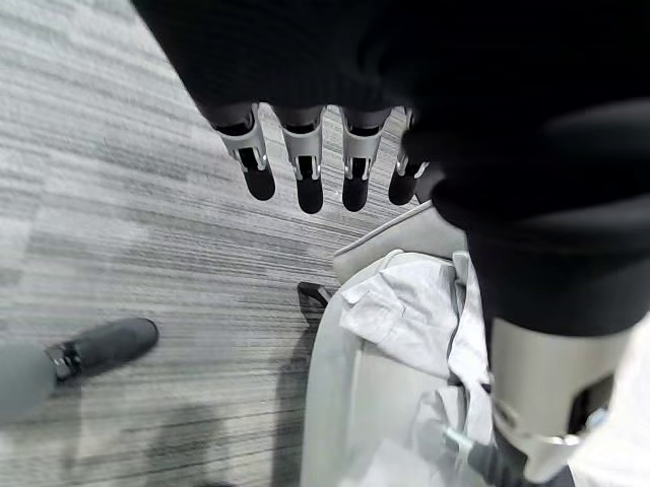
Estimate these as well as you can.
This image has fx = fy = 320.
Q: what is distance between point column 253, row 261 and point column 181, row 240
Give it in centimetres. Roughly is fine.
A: 13 cm
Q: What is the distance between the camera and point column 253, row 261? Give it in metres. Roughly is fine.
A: 0.63 m
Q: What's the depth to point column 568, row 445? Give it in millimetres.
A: 74 mm
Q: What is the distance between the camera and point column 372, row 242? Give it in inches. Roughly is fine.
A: 19 in
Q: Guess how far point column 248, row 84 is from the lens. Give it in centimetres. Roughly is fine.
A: 7 cm
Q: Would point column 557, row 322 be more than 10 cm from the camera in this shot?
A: No
